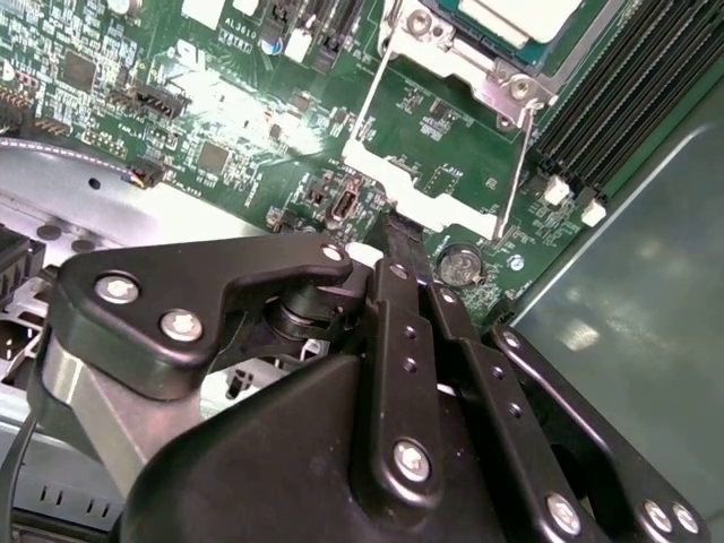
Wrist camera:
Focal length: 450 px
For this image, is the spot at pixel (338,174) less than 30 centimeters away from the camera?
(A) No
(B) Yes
B
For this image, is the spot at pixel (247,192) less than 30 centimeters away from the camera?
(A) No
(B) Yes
B
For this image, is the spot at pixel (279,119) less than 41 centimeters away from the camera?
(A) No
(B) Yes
B
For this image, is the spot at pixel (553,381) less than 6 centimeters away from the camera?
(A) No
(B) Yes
A
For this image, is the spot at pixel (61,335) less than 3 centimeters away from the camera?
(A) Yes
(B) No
B
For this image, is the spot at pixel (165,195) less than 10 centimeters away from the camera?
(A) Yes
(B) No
B
